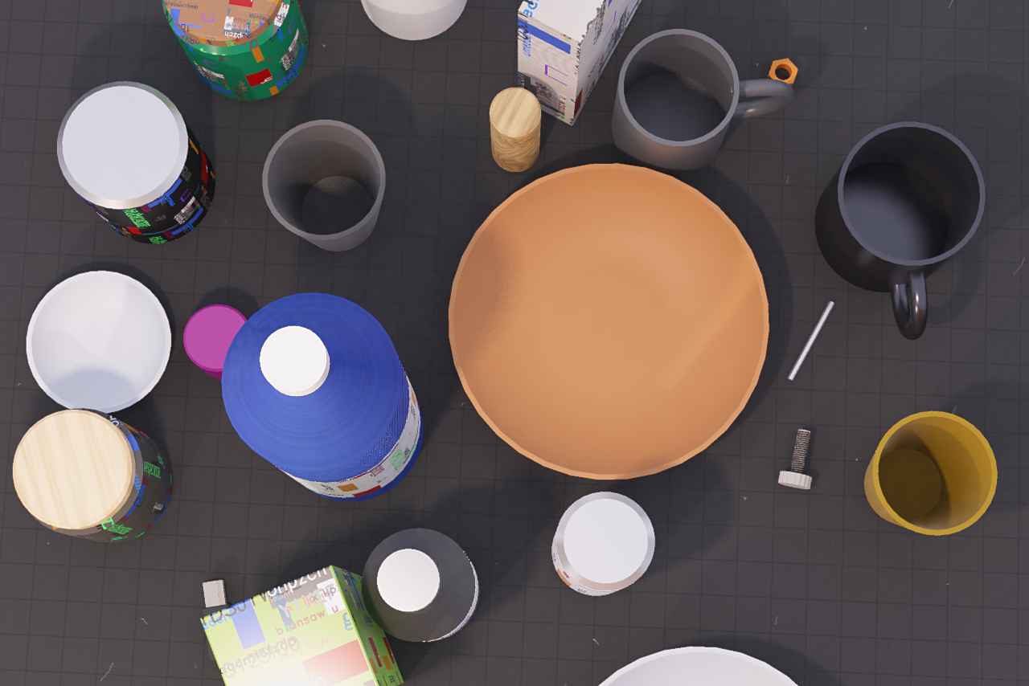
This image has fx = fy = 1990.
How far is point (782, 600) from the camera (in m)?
1.188
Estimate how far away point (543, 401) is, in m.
1.198
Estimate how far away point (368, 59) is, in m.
1.237
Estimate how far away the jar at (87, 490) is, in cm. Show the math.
Actual size ≈ 7.0 cm
Edge pixels: (74, 536), (110, 416)
Size in the image = sqrt((110 - 74)^2 + (536 - 416)^2) = 125 px
Depth = focal length * actual size / size in the image = 1990 * 7.0 / 125 = 111.4 cm
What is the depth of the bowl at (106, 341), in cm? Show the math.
Actual size ≈ 8.5 cm
Edge pixels: (27, 333), (170, 349)
Size in the image = sqrt((170 - 27)^2 + (349 - 333)^2) = 144 px
Depth = focal length * actual size / size in the image = 1990 * 8.5 / 144 = 117.5 cm
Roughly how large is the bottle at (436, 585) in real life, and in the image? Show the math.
Actual size ≈ 6.2 cm
Edge pixels: (362, 585), (478, 585)
Size in the image = 478 - 362 = 116 px
